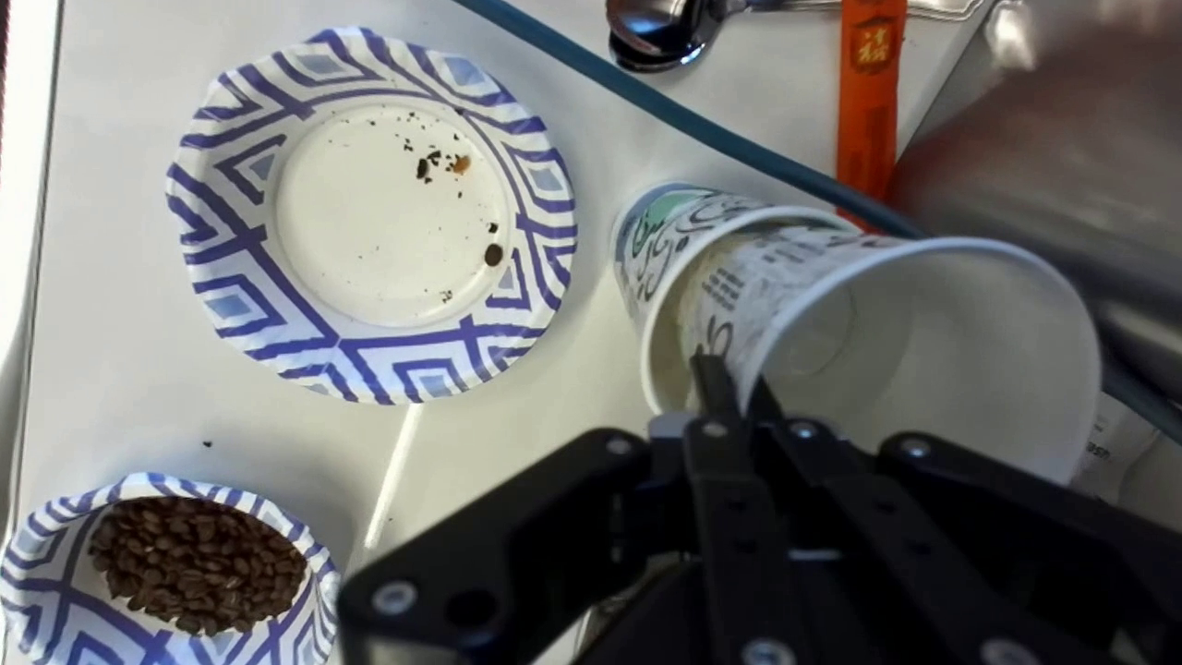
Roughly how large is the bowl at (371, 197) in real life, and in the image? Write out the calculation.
True size ≈ 14.8 cm
Opposite edges: (174, 162), (569, 275)
Apparent size = √((569 - 174)² + (275 - 162)²) = 411 px
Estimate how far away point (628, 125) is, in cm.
29.7
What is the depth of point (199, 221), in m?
0.252
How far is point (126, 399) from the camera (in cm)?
31.5
